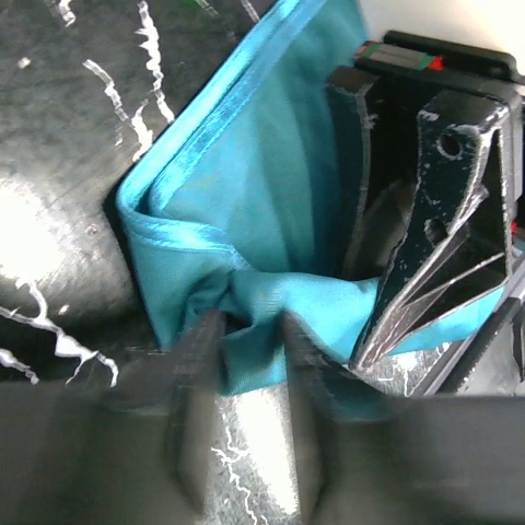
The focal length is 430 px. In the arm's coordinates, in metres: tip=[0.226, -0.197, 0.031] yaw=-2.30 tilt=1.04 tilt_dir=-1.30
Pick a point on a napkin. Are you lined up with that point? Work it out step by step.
Napkin: at (247, 208)
Going straight down, the gripper lands at: (254, 321)
Gap right in the image ~ 0.017 m
Gap up in the image ~ 0.042 m
Image right, in the arm's axes = (cos(yaw), sin(yaw)) = (cos(-2.30), sin(-2.30)) = (-0.666, -0.746)
Image up, in the arm's axes = (-sin(yaw), cos(yaw)) = (0.746, -0.666)
Move = gap right * image right + gap up * image up = 0.017 * (-0.666, -0.746) + 0.042 * (0.746, -0.666) = (0.020, -0.041) m
Target = tip + move = (0.226, -0.197) + (0.020, -0.041) = (0.246, -0.238) m
Length of the move = sqrt(0.020**2 + (-0.041)**2) = 0.046 m
Lined up (within 0.02 m)? 0.046 >= 0.02, so no
